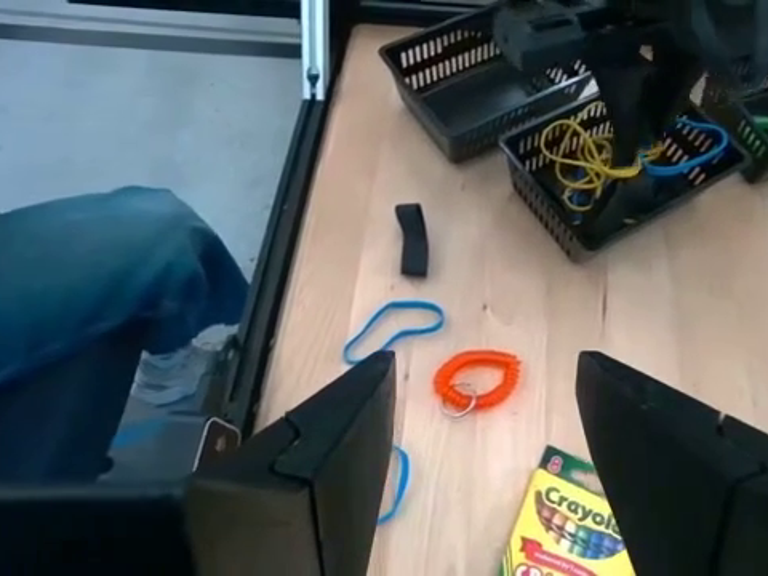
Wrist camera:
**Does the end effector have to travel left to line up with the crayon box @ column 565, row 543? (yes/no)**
No

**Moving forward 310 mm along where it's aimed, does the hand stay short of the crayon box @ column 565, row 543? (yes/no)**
No

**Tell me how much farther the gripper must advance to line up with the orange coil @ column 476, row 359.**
22.3 cm from the fingertips.

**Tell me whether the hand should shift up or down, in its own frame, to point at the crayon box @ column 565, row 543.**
Move down.

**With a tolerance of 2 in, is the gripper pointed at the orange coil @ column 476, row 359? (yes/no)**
No

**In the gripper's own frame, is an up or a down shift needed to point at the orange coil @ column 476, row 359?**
You'd move down.

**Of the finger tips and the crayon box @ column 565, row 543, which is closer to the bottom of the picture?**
The crayon box @ column 565, row 543 is nearer the bottom of the picture than the finger tips.

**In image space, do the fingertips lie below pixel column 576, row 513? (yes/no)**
No.

